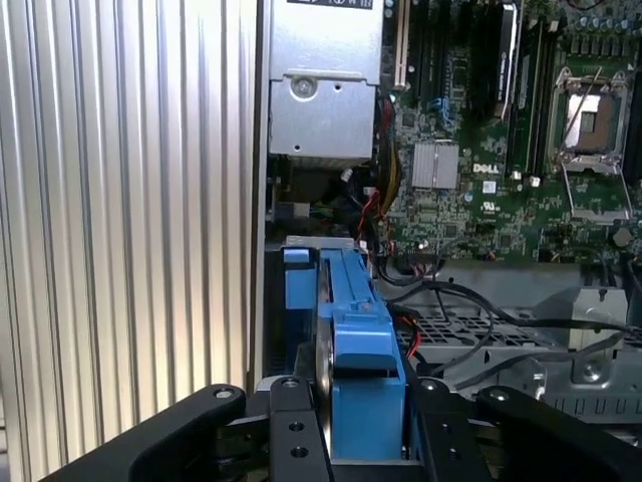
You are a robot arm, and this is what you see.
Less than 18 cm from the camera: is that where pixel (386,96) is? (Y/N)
N

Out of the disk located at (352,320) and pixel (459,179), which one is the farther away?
Pixel (459,179) is farther.

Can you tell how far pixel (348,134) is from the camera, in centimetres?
Its depth is about 24.1 cm.

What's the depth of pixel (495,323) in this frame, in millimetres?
Pixel (495,323) sits about 401 mm away.

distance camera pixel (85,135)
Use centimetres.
The depth is 38.9 cm.

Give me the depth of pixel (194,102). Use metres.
Approximately 0.393 m.

